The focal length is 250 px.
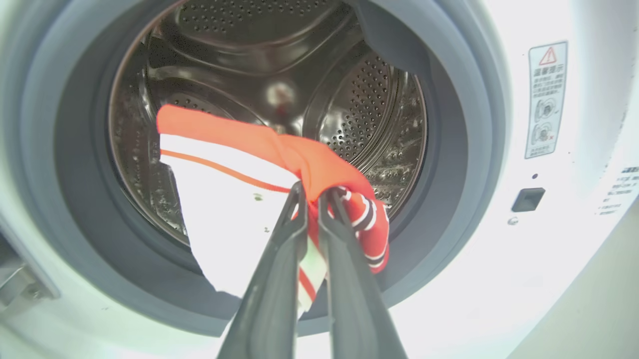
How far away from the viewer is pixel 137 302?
0.220 m

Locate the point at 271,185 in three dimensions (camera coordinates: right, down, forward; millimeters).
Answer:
(-23, 6, 124)

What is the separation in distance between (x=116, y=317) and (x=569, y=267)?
45.1cm

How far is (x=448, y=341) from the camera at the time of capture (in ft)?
0.882

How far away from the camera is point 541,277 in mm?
227

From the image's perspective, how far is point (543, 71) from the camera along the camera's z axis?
0.152 metres

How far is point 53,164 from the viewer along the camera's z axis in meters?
0.155

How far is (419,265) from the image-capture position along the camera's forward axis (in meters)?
0.234

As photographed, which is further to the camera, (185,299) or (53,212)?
(185,299)

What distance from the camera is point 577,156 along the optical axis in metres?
0.179

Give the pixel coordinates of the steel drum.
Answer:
[359,99]

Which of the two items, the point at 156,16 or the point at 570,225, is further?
the point at 570,225

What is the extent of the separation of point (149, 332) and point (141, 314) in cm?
3.4

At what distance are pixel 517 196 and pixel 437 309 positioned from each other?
0.153 meters

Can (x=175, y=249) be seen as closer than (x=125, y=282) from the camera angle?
No

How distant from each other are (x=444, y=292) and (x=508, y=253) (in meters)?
0.075

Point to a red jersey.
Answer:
(320,164)

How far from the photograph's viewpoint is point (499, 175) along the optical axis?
0.191 metres

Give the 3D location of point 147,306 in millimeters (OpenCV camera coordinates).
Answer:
(-159, 126, 225)
